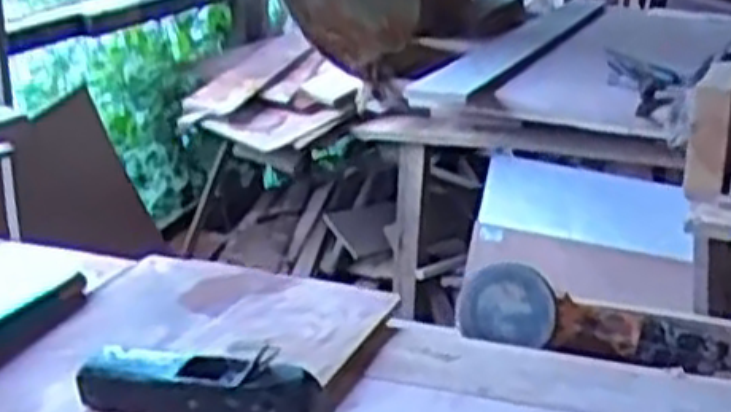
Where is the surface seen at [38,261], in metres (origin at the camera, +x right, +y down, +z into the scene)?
(-0.373, 0.064, 1.291)

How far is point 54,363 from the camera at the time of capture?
1.022 metres

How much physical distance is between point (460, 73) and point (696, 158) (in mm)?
1124

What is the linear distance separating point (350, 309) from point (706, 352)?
0.405 metres

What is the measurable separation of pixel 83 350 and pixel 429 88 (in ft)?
5.244

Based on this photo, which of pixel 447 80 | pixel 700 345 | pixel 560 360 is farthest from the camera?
pixel 447 80

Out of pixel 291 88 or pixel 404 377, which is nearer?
pixel 404 377

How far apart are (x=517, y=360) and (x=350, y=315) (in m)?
0.180

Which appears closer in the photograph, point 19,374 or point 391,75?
point 19,374

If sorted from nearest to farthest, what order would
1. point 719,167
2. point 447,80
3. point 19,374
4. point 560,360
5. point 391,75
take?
point 19,374 < point 560,360 < point 719,167 < point 447,80 < point 391,75

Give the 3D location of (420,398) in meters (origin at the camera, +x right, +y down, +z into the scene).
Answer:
(0.050, 0.177, 1.016)

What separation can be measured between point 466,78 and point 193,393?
1.732 metres

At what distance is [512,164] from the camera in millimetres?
2887

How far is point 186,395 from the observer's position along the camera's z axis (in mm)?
910

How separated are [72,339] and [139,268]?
184 millimetres

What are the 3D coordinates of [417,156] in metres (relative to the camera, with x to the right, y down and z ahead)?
(0.136, -0.130, 2.922)

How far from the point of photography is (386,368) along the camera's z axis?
1062mm

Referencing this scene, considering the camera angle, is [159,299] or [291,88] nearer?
[159,299]

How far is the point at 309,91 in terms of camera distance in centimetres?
287.3

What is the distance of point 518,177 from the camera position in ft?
9.360

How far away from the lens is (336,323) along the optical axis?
113.9 cm

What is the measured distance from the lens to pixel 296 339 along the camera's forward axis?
3.589ft

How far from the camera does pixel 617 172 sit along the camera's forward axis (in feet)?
9.308
